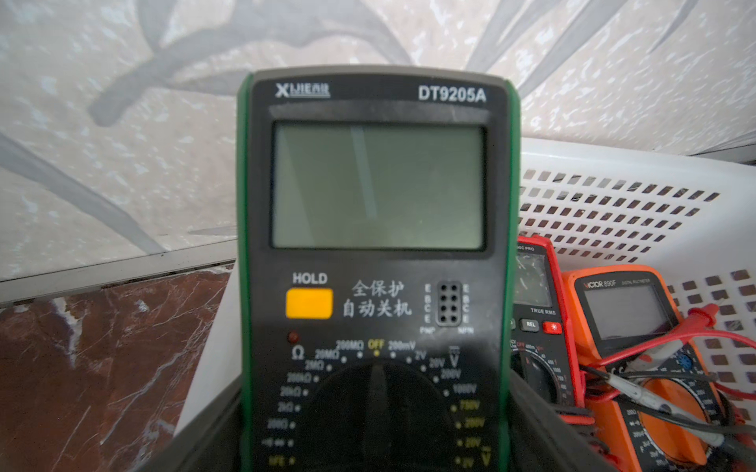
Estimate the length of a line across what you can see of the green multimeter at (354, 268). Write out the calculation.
True size ≈ 7.9 cm
Edges: (239, 268), (514, 268)
Size in the image = 514 − 239 = 275 px
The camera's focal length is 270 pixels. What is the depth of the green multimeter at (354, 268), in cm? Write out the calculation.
Distance = focal length × true size ÷ size in the image = 270 × 7.9 ÷ 275 = 7.8 cm
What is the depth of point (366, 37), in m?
0.152
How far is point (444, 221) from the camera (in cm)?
7.7
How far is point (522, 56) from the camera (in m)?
0.183
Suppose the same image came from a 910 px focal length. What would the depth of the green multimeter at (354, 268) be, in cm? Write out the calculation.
Distance = focal length × true size ÷ size in the image = 910 × 7.9 ÷ 275 = 26.1 cm
